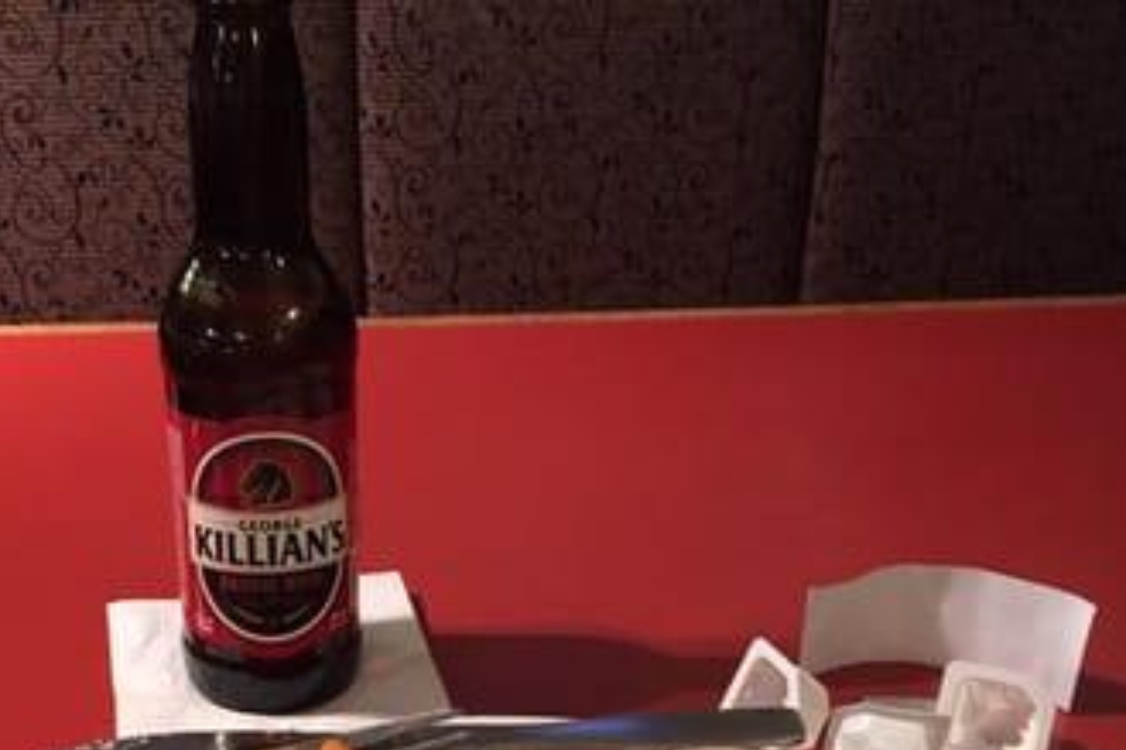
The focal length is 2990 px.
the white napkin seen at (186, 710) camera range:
0.921 metres
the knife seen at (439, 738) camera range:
0.864 metres
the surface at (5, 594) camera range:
1.003 metres
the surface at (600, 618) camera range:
0.992 metres
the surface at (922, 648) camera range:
0.960 metres
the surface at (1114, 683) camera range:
0.954 metres
